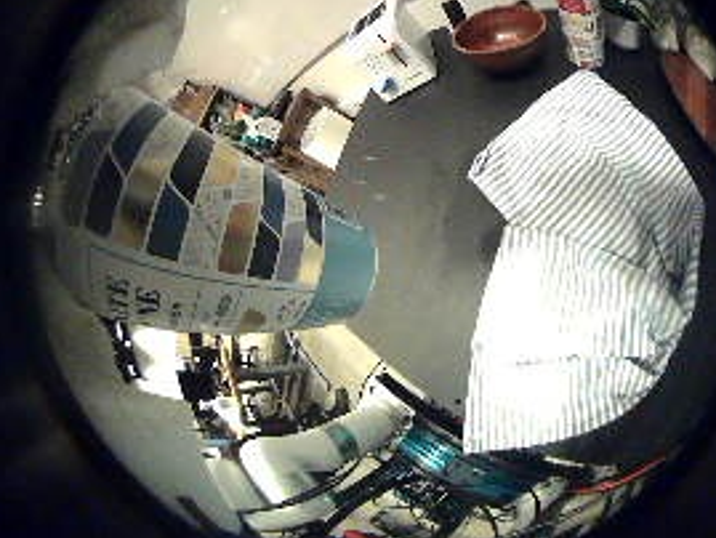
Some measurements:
The depth of the spot at pixel (528, 142) is eighteen centimetres.
From the lens, the spot at pixel (232, 89) is about one hundred fifteen centimetres away.
The spot at pixel (456, 105) is at a depth of twenty-seven centimetres.
The spot at pixel (283, 75) sits eighty-six centimetres from the camera.
Comparing the spot at pixel (296, 336) with the spot at pixel (318, 75), the nearer to the camera is the spot at pixel (318, 75).
From where the picture was taken, the spot at pixel (355, 379) is about one hundred fifty-two centimetres away.
